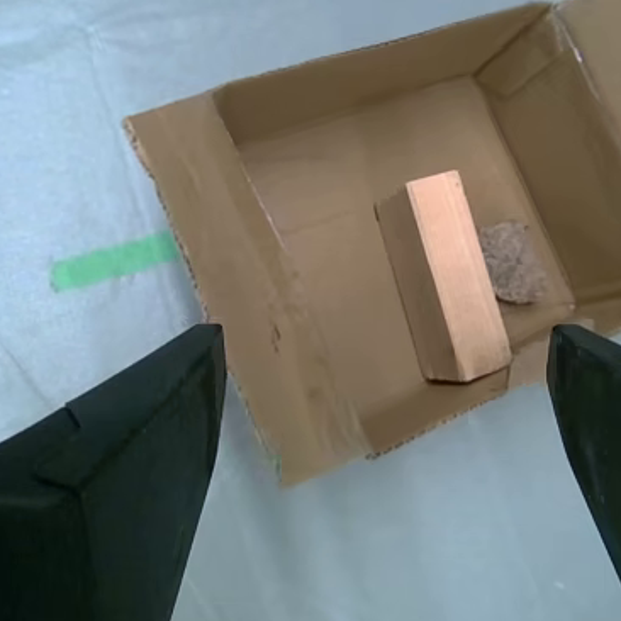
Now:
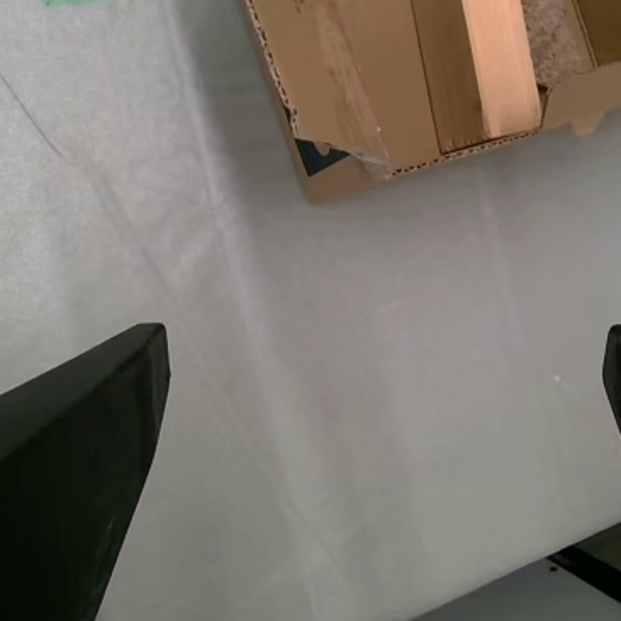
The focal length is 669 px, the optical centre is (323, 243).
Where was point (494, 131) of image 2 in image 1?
[468, 374]
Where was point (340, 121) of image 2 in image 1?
[319, 443]
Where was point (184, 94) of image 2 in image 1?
hidden
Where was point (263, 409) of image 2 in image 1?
out of view
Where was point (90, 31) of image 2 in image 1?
[96, 310]
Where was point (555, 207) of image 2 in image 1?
[538, 413]
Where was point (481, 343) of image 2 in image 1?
[478, 559]
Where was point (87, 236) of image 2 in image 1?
hidden
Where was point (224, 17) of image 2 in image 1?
hidden
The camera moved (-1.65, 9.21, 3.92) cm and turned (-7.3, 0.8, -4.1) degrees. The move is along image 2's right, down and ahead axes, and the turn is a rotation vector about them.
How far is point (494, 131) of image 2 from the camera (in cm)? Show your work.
Same point in image 1: (468, 374)
Lens distortion: small
Corrected for the turn = (468, 374) rotated by (7.3, -0.8, 4.1) degrees = (449, 296)
Shift in y = 296 - 131 = 165 px
Pixels from centre = 296 - 243 = 53 px
Depth = (focal length * move down - pixels from centre * move ahead) / shift = (669 * 9.21 - 53 * 3.92) / 165 = (6161.49 - 207.76) / 165 = 5953.73 / 165 = 36.1 cm
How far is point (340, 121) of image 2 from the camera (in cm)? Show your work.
Same point in image 1: (319, 443)
Lens distortion: small
Corrected for the turn = (319, 443) rotated by (7.3, -0.8, 4.1) degrees = (299, 352)
Shift in y = 352 - 121 = 231 px
Pixels from centre = 352 - 243 = 109 px
Depth = (focal length * move down - pixels from centre * move ahead) / shift = (669 * 9.21 - 109 * 3.92) / 231 = (6161.49 - 427.28) / 231 = 5734.21 / 231 = 24.8 cm
